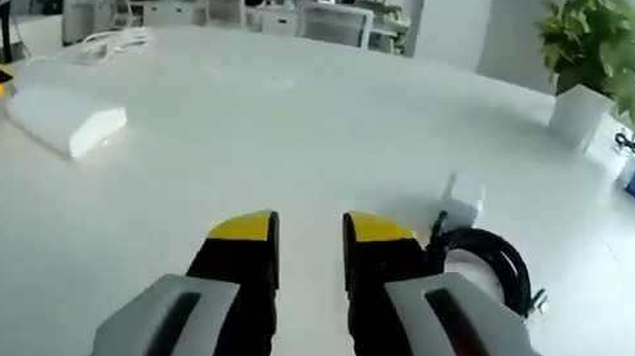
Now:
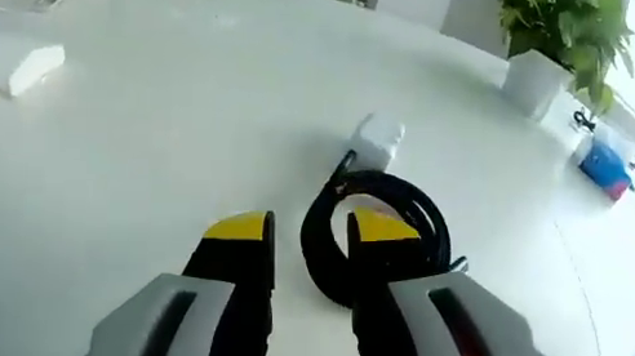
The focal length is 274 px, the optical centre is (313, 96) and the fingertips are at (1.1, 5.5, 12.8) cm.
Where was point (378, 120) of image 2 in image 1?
[462, 179]
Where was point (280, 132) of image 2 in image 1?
[342, 190]
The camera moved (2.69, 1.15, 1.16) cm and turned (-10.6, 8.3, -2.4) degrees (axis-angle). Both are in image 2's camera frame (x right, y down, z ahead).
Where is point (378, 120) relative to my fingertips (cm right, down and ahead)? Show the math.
Same point in image 1: (462, 179)
Lens distortion: too large to triangulate
Depth ≈ 20.7 cm
Right of the camera = (x - centre x) × depth / focal length = (378 - 313) × 20.7 / 274 = 4.9 cm
Down from the camera = (y - centre y) × depth / focal length = (120 - 96) × 20.7 / 274 = 1.8 cm
From the fingertips = (right, down, depth) - fingertips = (4.9, 1.8, 20.7) - (1.1, 5.5, 12.8) = (3.8, -3.7, 7.9) cm
Between the fingers? no
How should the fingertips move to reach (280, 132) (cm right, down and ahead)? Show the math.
Same point in image 1: (342, 190)
Lens distortion: too large to triangulate
Depth ≈ 25.5 cm
Right of the camera = (x - centre x) × depth / focal length = (280 - 313) × 25.5 / 274 = -3.1 cm
Down from the camera = (y - centre y) × depth / focal length = (132 - 96) × 25.5 / 274 = 3.4 cm
From the fingertips = (right, down, depth) - fingertips = (-3.1, 3.4, 25.5) - (1.1, 5.5, 12.8) = (-4.2, -2.1, 12.7) cm
Between the fingers? no
